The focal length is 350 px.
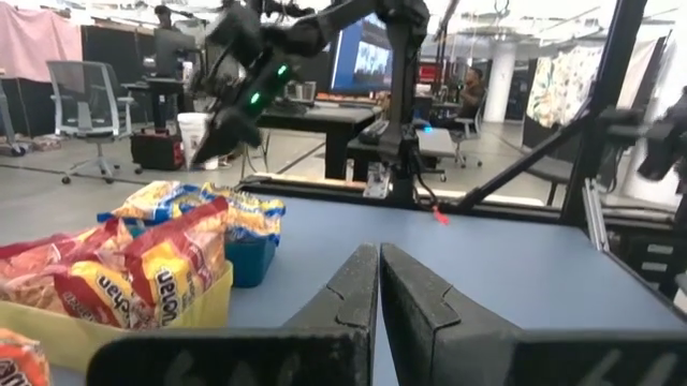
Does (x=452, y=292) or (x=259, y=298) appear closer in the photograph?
(x=452, y=292)

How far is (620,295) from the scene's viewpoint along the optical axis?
479 mm

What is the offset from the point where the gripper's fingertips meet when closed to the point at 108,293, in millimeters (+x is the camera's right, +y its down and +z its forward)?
(-208, 62, 177)

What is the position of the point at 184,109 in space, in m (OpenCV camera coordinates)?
(-2.118, -1.128, 4.508)

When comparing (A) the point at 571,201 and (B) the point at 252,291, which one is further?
(A) the point at 571,201

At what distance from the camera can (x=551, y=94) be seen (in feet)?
16.297

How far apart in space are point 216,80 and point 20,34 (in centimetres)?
548.5

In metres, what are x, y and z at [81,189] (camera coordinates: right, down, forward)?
(-2.454, -0.065, 3.179)

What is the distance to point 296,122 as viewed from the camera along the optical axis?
3.918ft

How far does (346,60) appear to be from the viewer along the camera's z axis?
42.30 inches

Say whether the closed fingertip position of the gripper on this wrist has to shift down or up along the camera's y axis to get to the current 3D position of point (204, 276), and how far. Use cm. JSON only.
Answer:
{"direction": "down", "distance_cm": 5.4}

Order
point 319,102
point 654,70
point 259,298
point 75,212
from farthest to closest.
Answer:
point 654,70
point 75,212
point 319,102
point 259,298

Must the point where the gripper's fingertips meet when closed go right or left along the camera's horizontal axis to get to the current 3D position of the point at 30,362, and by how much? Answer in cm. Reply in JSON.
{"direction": "left", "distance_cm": 18.3}

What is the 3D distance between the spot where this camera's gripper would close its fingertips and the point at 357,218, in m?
0.588

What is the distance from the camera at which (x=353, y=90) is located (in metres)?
1.178

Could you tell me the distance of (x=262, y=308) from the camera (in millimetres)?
410

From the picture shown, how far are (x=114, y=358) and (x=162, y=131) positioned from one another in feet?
15.299

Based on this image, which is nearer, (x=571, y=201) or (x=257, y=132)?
(x=257, y=132)

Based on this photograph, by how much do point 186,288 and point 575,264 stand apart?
0.573m

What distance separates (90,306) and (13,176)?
4.398m

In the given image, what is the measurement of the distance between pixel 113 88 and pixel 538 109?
5.467 m

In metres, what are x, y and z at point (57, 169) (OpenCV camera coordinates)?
(-3.092, -0.282, 3.675)

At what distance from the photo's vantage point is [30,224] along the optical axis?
8.014 feet

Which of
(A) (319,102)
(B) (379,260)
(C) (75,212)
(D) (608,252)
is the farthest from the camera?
(C) (75,212)

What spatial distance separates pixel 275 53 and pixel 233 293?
0.342 meters

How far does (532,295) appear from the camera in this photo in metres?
0.466

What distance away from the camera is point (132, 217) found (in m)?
0.430
